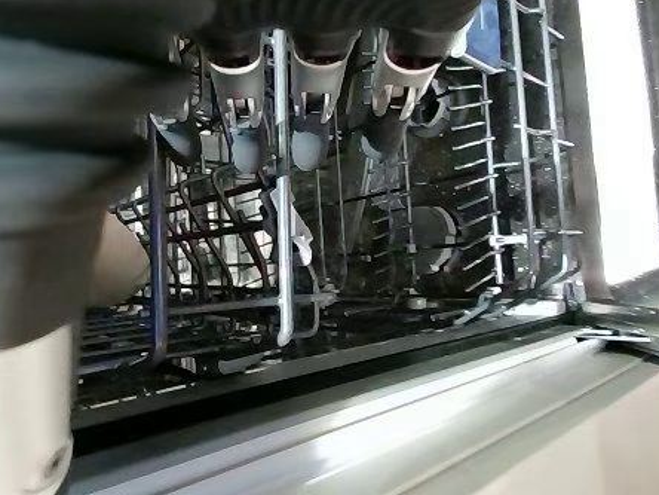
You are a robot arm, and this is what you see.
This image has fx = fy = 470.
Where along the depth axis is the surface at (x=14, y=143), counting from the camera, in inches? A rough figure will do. Maybe 2 in.
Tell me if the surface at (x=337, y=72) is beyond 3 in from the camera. Yes.
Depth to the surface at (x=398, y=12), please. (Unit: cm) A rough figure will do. It's roughly 9 cm from the lens.
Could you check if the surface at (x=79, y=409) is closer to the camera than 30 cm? Yes.
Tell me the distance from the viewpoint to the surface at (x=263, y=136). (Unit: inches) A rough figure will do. Maybe 7 in.
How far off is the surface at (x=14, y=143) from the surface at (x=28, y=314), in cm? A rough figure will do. 2 cm or so.
